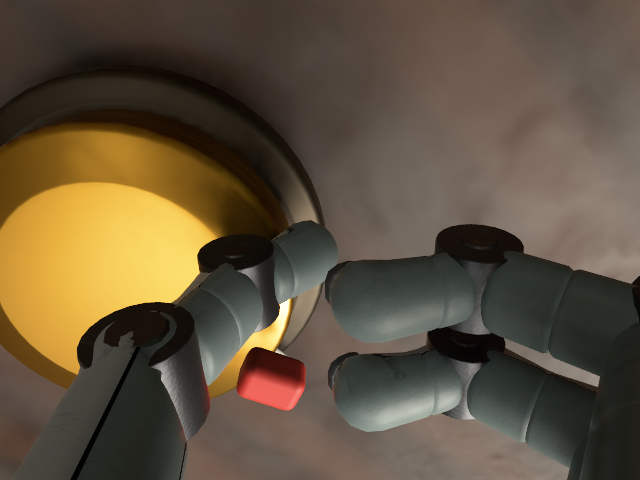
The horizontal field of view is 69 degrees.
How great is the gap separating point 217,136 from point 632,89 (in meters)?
0.126

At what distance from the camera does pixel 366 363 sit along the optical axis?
0.094 metres

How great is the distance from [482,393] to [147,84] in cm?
11.4

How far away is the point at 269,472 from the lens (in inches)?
8.86

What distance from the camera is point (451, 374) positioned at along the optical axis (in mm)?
94

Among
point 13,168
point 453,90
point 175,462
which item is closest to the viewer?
point 175,462

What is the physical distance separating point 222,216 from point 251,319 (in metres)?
0.035

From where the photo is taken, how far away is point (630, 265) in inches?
6.70

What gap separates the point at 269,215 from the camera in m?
0.129

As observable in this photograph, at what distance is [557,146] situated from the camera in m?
0.149

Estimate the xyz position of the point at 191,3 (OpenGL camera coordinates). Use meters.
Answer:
(-0.036, 0.066, -0.130)

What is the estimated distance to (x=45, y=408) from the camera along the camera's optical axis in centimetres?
20.5

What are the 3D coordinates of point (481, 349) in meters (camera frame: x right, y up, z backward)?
(0.033, -0.023, -0.096)

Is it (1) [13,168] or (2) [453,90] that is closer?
(1) [13,168]

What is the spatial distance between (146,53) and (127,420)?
4.33 inches

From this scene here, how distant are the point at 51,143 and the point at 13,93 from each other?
0.042 m

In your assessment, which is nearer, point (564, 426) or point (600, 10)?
point (564, 426)

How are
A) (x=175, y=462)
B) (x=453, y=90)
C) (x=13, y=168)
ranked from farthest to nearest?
1. (x=453, y=90)
2. (x=13, y=168)
3. (x=175, y=462)

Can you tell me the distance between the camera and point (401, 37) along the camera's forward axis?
134mm

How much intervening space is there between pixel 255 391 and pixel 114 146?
74 mm

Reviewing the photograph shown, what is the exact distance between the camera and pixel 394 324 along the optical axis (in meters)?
0.080

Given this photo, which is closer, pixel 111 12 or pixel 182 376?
pixel 182 376

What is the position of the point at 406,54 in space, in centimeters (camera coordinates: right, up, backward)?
(2.5, 5.5, -13.7)
